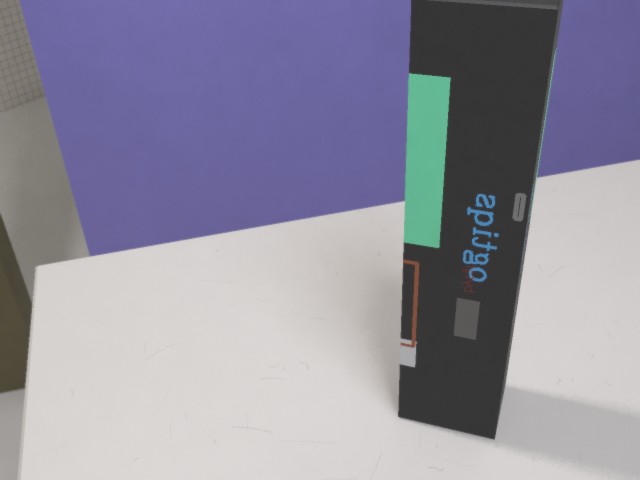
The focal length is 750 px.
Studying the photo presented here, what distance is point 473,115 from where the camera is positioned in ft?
0.797

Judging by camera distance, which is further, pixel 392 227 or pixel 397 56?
pixel 397 56

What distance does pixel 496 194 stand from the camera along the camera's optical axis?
25.7cm

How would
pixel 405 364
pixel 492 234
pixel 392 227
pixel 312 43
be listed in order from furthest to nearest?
pixel 312 43 > pixel 392 227 > pixel 405 364 > pixel 492 234

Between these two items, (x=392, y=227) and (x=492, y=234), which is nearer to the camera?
(x=492, y=234)

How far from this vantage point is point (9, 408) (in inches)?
58.28

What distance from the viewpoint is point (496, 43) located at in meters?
0.227

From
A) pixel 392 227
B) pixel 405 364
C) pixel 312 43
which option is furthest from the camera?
pixel 312 43

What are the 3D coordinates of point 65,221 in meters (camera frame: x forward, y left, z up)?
(2.007, 0.678, 0.049)

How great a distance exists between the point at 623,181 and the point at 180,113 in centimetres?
41.3

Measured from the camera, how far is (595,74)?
0.816 metres

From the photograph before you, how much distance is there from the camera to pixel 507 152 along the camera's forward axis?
0.809 feet

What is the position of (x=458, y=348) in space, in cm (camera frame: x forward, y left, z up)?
(30.3, -5.6, -4.4)

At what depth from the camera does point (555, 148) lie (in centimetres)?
86.0

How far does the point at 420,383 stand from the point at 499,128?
12.6 cm

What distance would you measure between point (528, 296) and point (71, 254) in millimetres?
1654

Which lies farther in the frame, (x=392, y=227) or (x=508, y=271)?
(x=392, y=227)

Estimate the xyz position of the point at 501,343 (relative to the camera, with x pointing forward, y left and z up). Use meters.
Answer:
(0.294, -0.071, -0.040)

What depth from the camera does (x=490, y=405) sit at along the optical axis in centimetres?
31.6

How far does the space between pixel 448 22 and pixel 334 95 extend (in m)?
0.531

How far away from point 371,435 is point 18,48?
2.515 meters

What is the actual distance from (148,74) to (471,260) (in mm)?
495

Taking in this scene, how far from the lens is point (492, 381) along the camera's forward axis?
307 mm
